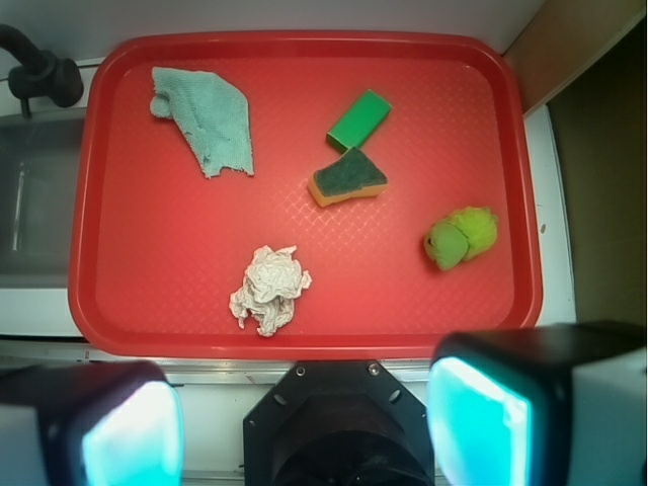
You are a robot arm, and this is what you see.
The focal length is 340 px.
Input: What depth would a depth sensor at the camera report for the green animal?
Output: 0.282 m
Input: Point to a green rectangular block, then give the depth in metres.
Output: <360, 118>, 0.307 m
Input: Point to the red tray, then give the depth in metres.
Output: <112, 191>, 0.300 m
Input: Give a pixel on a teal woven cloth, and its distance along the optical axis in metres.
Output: <208, 116>, 0.305 m
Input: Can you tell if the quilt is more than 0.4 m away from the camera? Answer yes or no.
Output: The camera can't see the quilt from here.
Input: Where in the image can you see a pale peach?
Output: I don't see a pale peach.
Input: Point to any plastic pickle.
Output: I can't tell, because I don't see any plastic pickle.
